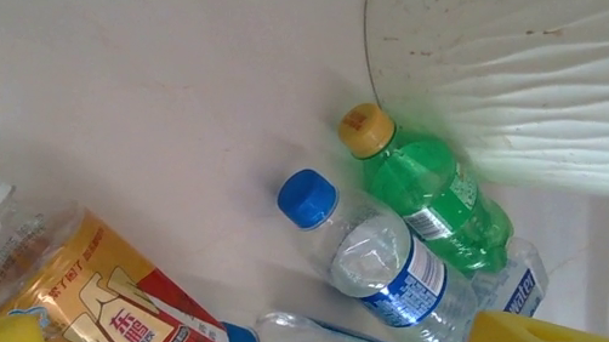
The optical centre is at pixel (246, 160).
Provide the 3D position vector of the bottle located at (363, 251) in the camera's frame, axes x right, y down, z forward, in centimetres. (6.5, 5.1, 26.6)
